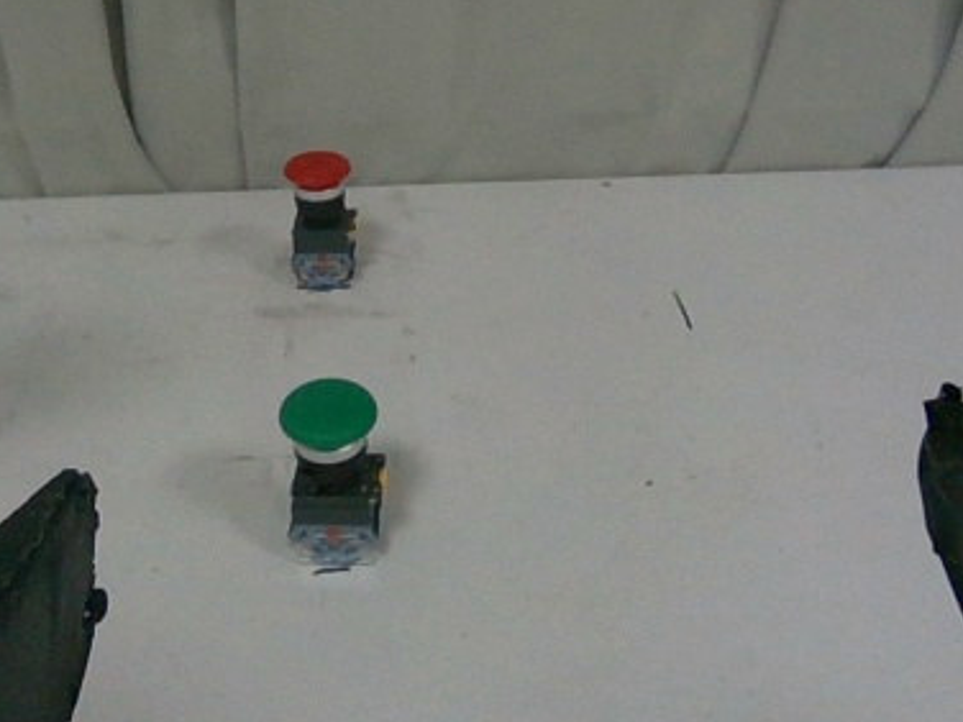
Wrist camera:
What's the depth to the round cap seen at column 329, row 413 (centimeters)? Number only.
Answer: 39.9
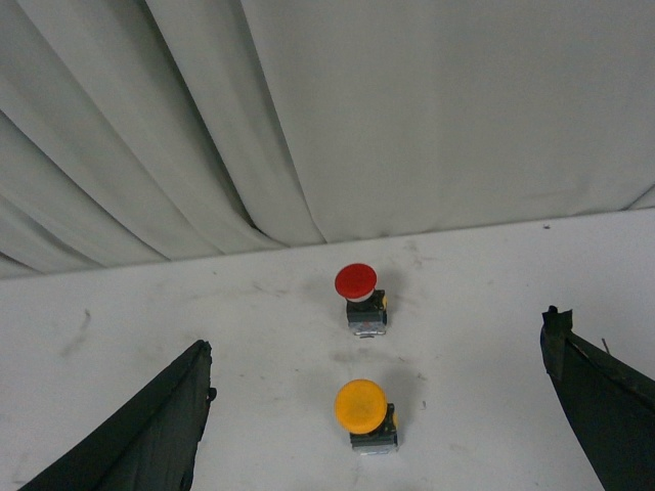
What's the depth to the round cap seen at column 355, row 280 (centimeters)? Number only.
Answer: 36.2
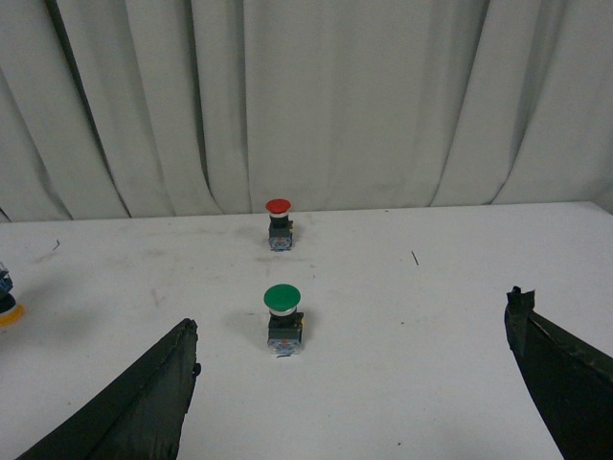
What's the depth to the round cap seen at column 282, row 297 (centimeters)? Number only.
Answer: 39.9
